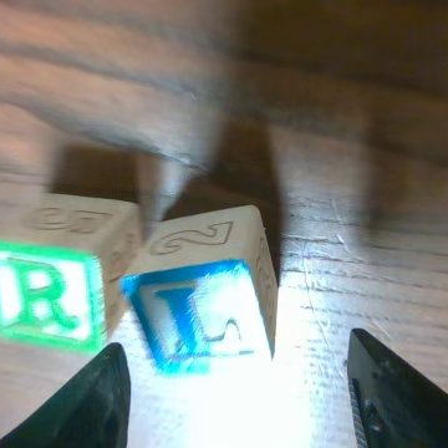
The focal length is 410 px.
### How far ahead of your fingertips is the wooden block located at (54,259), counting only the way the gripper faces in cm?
0.8 centimeters.

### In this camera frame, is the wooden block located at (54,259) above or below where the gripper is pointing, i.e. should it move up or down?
Up.

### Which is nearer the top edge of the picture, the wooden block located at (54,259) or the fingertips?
The wooden block located at (54,259).

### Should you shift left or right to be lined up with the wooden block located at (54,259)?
Left.

